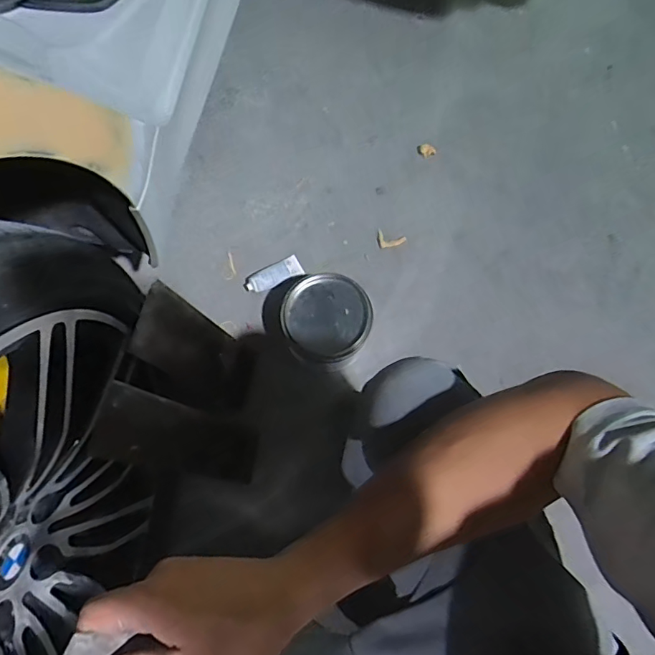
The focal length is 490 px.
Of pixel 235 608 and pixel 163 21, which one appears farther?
pixel 163 21

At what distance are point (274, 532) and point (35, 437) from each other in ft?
1.481

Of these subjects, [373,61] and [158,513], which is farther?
[373,61]

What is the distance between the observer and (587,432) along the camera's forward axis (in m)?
0.315

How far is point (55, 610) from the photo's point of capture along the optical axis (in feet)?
1.747

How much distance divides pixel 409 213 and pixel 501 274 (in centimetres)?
21.1

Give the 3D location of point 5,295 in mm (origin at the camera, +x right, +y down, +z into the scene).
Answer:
(-243, -24, 368)

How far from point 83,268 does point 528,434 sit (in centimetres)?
42.5

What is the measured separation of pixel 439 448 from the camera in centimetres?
33.4

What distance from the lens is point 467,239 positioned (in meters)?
0.917

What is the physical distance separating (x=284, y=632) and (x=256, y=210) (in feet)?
2.599

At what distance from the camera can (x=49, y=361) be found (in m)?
0.432

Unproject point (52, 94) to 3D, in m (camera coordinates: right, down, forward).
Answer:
(-0.203, -0.173, 0.360)

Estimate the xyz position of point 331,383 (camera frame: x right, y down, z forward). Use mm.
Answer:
(7, 99, 869)

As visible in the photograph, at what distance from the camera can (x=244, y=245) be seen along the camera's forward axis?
3.061ft

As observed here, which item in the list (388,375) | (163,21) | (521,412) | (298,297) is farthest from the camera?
(298,297)

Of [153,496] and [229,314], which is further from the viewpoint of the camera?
[229,314]

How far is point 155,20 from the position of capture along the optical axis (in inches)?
25.08

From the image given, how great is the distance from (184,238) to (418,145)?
49.2cm

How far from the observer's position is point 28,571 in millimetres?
519

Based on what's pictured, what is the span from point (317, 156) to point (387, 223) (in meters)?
0.191

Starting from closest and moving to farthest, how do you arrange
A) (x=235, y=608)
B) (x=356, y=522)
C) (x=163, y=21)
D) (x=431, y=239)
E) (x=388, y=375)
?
(x=235, y=608) < (x=356, y=522) < (x=388, y=375) < (x=163, y=21) < (x=431, y=239)

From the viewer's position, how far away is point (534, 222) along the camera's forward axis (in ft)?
2.973
